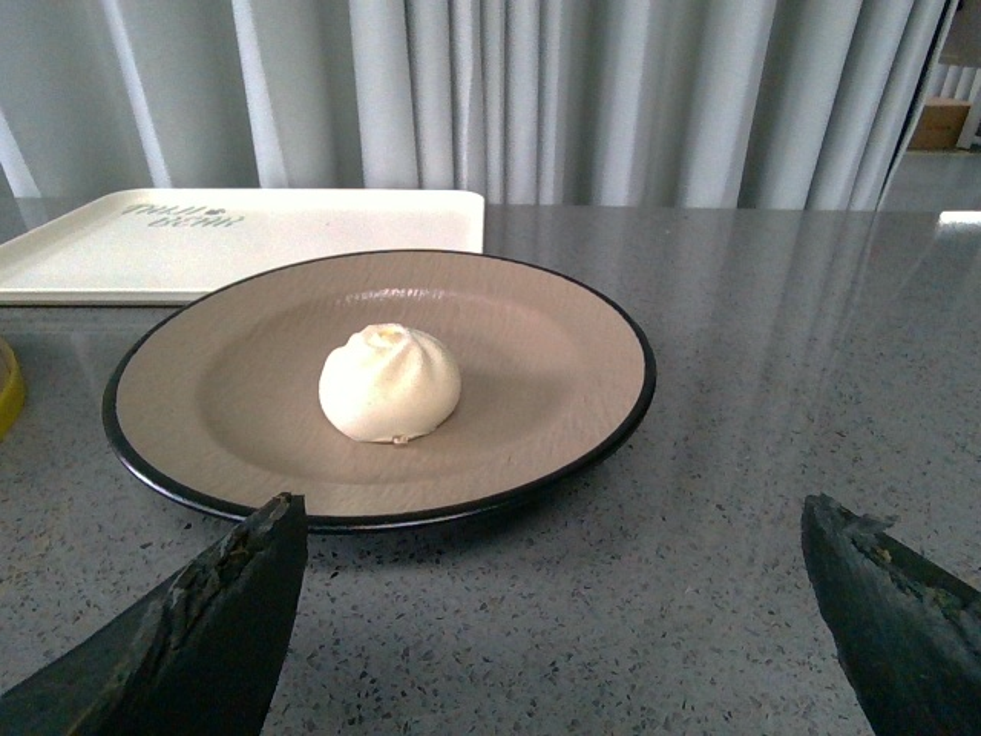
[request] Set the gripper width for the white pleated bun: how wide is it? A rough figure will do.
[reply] 57mm.
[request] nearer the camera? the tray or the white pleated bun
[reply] The white pleated bun.
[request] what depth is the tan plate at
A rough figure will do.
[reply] 301mm.
